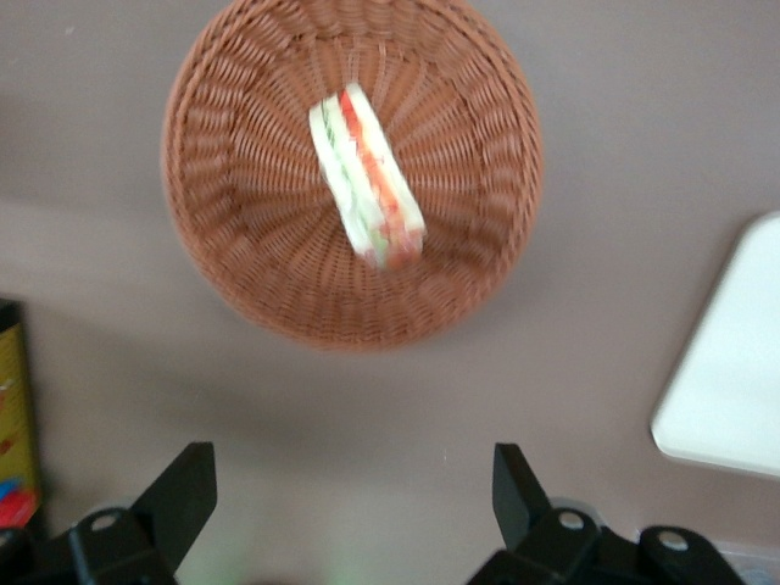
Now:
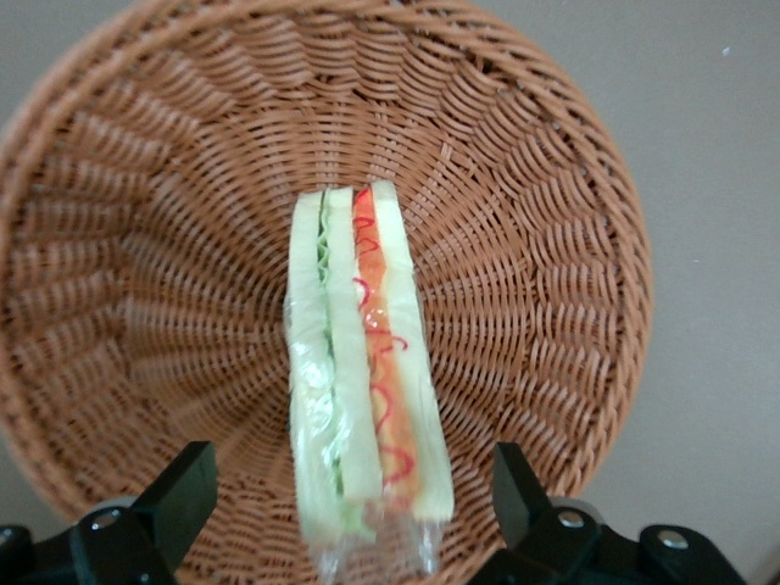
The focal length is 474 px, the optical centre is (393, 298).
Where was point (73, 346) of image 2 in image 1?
[227, 240]
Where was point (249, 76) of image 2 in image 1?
[258, 55]
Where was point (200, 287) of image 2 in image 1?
[277, 186]
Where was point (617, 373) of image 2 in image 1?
[524, 142]
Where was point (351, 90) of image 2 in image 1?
[315, 38]
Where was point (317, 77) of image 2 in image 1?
[293, 39]
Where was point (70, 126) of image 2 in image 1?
[187, 118]
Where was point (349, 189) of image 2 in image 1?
[334, 96]
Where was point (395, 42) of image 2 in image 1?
[324, 1]
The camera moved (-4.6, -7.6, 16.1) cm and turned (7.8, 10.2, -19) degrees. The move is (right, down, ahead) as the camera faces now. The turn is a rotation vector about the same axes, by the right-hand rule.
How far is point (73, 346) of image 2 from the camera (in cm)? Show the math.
In image 1: (227, 240)
Lens distortion: small
Without the rotation = (227, 240) rotated by (-7.8, -10.2, 19) degrees = (150, 233)
Disparity in y = 233 - 346 = -113 px
Pixels from centre = 233 - 298 = -65 px
Depth = (focal length * move down - pixels from centre * move ahead) / disparity = (474 * (-7.6) - (-65) * 16.1) / (-113) = (-3602.4 - (-1046.5)) / (-113) = -2555.9 / (-113) = 22.6 cm
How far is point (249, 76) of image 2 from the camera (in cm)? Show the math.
In image 1: (258, 55)
Lens distortion: small
Without the rotation = (258, 55) rotated by (-7.8, -10.2, 19) degrees = (252, 78)
Disparity in x = 252 - 249 = 3 px, too small to triangulate
Depth: about 20.6 cm
